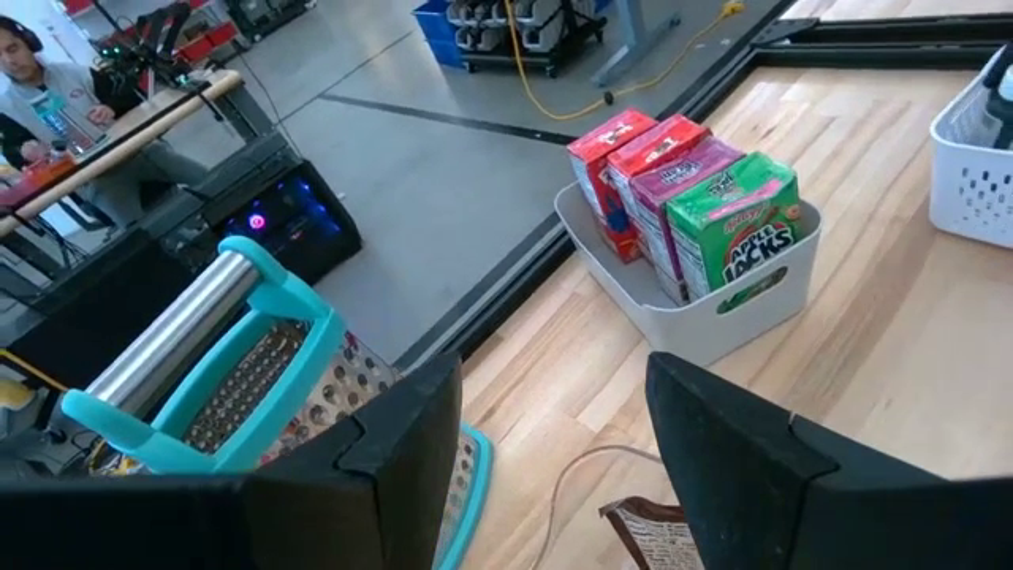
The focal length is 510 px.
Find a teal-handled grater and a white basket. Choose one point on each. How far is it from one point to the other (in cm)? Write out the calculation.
Teal-handled grater: at (230, 409), depth ≈ 29.9 cm
White basket: at (972, 167), depth ≈ 34.2 cm
Offset in the image plane ≈ 50.0 cm
Depth offset = 34.2 - 29.9 = 4.3 cm
Total distance = sqrt(offset in the image plane^2 + depth offset^2) = sqrt(50.0^2 + 4.3^2) = 50.2 cm
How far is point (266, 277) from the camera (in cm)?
27.6
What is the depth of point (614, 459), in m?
0.369
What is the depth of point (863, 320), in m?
0.371
